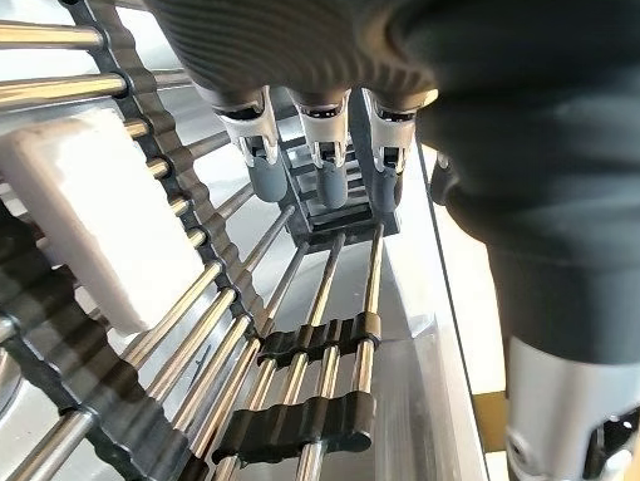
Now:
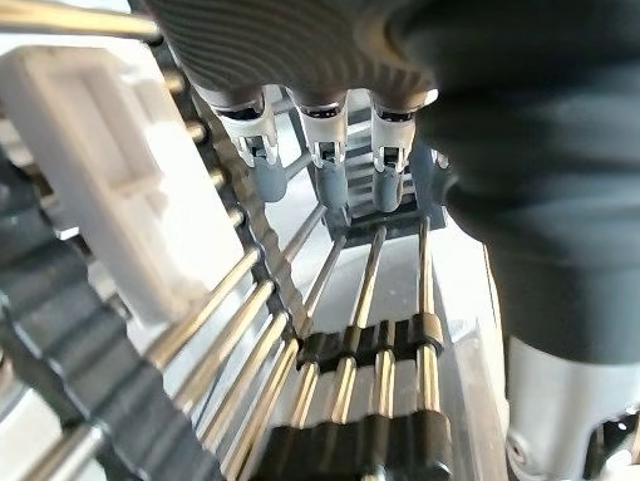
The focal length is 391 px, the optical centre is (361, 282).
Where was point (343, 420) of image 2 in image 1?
[293, 403]
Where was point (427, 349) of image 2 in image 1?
[366, 343]
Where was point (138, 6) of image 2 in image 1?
[105, 66]
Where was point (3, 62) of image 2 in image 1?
[2, 145]
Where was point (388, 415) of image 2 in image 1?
[329, 397]
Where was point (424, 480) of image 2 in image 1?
[352, 445]
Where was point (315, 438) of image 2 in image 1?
[269, 418]
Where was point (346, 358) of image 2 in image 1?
[300, 353]
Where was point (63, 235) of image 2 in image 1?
[53, 267]
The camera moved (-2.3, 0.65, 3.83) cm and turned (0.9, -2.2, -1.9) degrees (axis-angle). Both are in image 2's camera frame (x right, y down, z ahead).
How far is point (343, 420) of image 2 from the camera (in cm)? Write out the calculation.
Match in image 1: (293, 403)
Lens distortion: small
Without the rotation = (293, 403) rotated by (-0.9, 2.2, 1.9) degrees = (304, 407)
Disparity in x = 304 − 343 = -39 px
Pixels from centre = 304 − 361 = -57 px
Depth = (focal length × move right − pixels from centre × move ahead) ÷ disparity = (391 × (-2.3) − (-57) × 3.83) ÷ (-39) = (-899.3 − (-218.31)) ÷ (-39) = -680.99 ÷ (-39) = 17.5 cm
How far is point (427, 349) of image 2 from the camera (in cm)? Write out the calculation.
Match in image 1: (366, 343)
Lens distortion: small
Without the rotation = (366, 343) rotated by (-0.9, 2.2, 1.9) degrees = (379, 350)
Disparity in x = 379 − 427 = -48 px
Pixels from centre = 379 − 361 = 18 px
Depth = (focal length × move right − pixels from centre × move ahead) ÷ disparity = (391 × (-2.3) − 18 × 3.83) ÷ (-48) = (-899.3 − 68.94) ÷ (-48) = -968.24 ÷ (-48) = 20.2 cm
